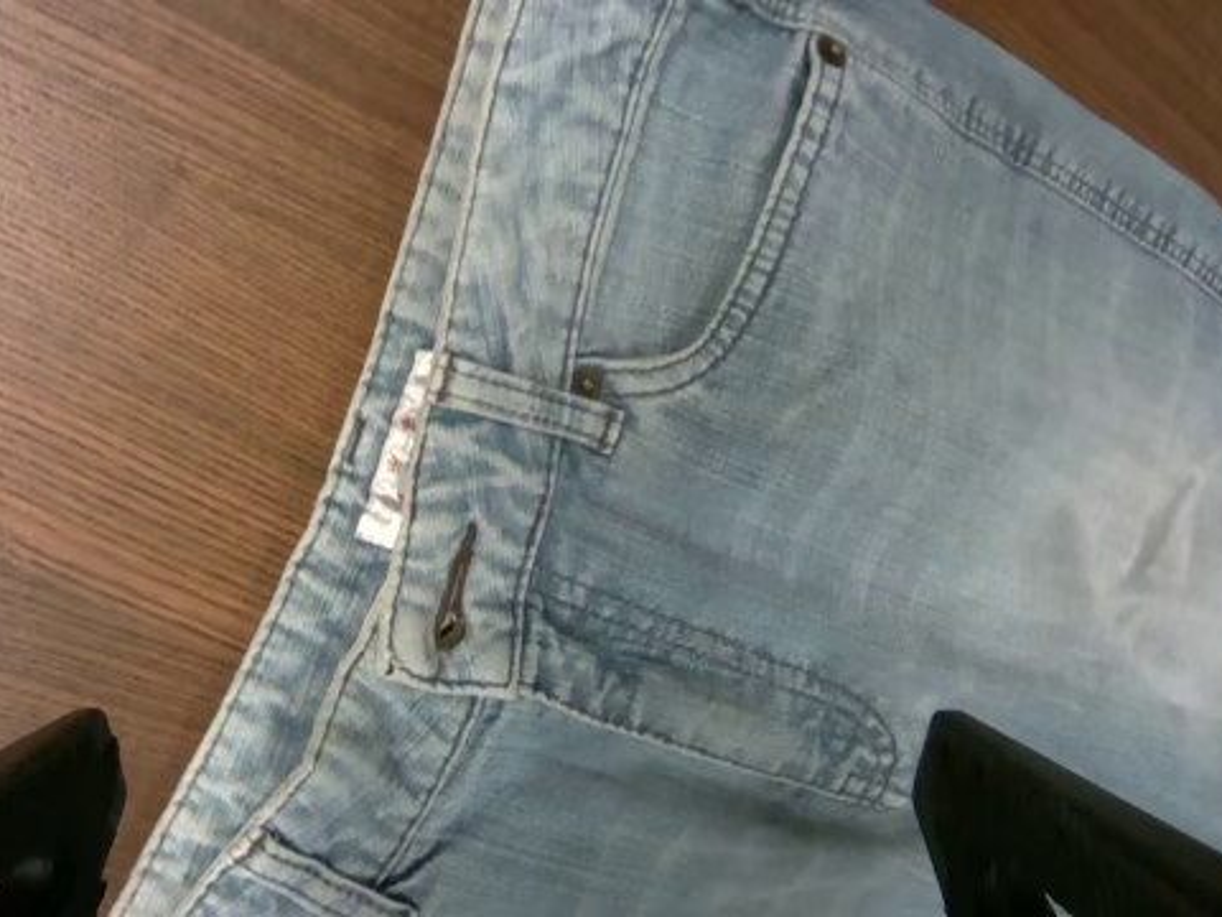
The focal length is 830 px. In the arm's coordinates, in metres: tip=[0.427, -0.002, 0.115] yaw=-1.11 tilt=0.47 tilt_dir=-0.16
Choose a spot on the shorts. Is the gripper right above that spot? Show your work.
Shorts: pixel (859, 436)
Going straight down, the gripper lands at: (383, 553)
Error right in the image ≈ 0.147 m
Error up in the image ≈ 0.030 m
Image right, in the arm's axes = (cos(yaw), sin(yaw)) = (cos(-1.11), sin(-1.11)) = (0.445, -0.896)
Image up, in the arm's axes = (-sin(yaw), cos(yaw)) = (0.896, 0.445)
Move = error right × image right + error up × image up = 0.147 × (0.445, -0.896) + 0.030 × (0.896, 0.445) = (0.092, -0.118) m
Target = tip + move = (0.427, -0.002) + (0.092, -0.118) = (0.519, -0.120) m
Length of the move = √(0.092² + (-0.118)²) = 0.150 m
Lined up (within 0.02 m)? 0.150 ≥ 0.02, so no
